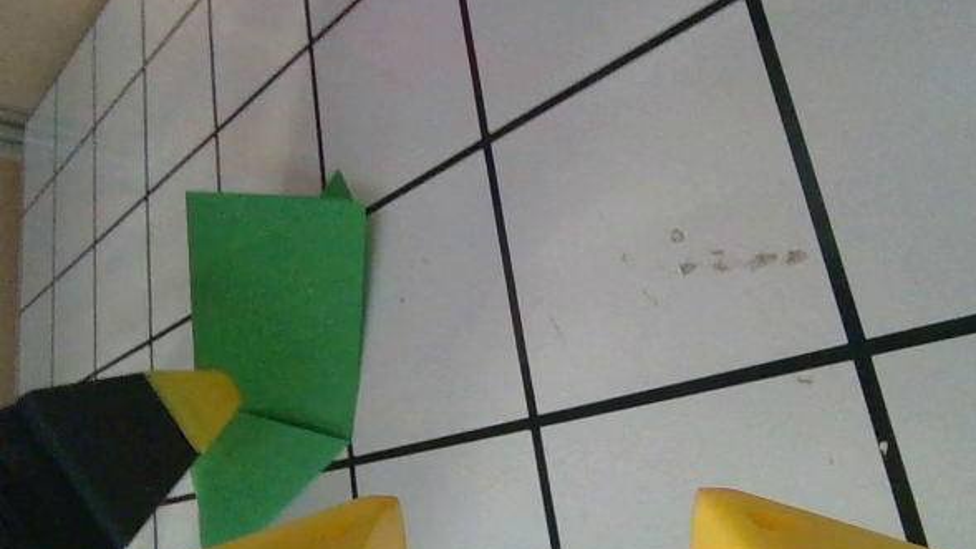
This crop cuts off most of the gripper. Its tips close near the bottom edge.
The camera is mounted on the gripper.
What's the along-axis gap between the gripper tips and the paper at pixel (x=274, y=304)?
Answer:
approximately 18.2 centimetres
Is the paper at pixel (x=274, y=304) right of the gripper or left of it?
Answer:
left
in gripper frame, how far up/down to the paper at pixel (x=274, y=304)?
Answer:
down 6.2 centimetres
